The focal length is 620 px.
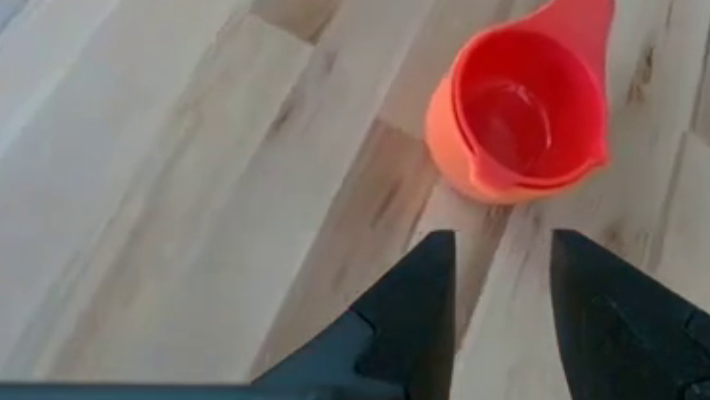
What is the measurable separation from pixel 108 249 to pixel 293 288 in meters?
0.08

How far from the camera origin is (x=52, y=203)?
28.9 centimetres

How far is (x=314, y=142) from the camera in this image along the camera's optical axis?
1.042 ft

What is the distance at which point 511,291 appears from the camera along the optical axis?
0.32 m

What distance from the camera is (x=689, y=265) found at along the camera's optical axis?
34.5 centimetres

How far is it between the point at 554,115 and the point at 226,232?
0.577ft

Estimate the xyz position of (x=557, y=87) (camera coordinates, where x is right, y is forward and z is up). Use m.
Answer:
(0.106, 0.310, 0.059)

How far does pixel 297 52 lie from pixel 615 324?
10.86 inches

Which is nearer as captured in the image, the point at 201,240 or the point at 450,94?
the point at 450,94

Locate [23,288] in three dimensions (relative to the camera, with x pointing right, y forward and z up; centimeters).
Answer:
(-13.3, 28.1, -3.5)

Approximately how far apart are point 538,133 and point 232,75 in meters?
0.16

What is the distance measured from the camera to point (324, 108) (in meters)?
0.32

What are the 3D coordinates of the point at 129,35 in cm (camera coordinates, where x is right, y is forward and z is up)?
(-10.6, 31.1, 7.9)

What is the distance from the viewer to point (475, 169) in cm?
27.2

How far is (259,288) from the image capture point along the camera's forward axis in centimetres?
29.8

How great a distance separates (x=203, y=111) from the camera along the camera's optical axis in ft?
1.02

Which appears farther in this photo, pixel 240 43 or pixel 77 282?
pixel 240 43

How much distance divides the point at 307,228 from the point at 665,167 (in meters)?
0.22

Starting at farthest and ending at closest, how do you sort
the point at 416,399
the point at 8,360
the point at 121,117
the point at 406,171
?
the point at 406,171, the point at 121,117, the point at 8,360, the point at 416,399

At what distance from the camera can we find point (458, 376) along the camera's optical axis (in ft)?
1.00

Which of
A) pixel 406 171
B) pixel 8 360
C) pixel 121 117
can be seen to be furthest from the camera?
pixel 406 171

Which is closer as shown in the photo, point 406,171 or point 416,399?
point 416,399

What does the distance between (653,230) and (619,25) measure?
134 millimetres
